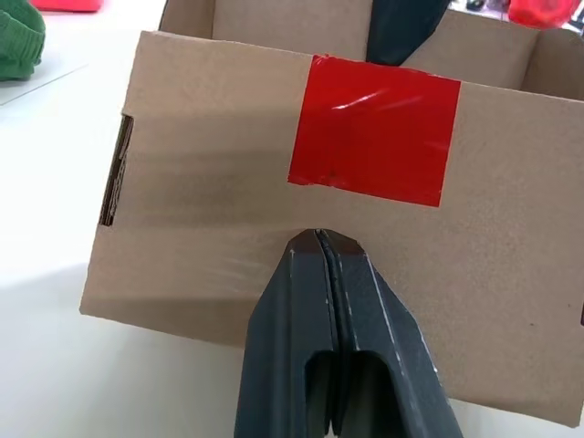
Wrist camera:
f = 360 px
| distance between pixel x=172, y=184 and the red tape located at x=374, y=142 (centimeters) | 5.8 |
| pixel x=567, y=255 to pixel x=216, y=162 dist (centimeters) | 10.0 |
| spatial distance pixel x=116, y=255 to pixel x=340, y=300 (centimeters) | 7.0 |
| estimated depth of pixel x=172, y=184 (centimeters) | 10.2 |
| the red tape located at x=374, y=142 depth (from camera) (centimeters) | 9.9 |
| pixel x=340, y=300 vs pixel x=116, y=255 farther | pixel x=116, y=255 |
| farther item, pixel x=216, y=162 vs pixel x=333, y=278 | pixel x=216, y=162 |
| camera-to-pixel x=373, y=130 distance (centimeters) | 9.9 |
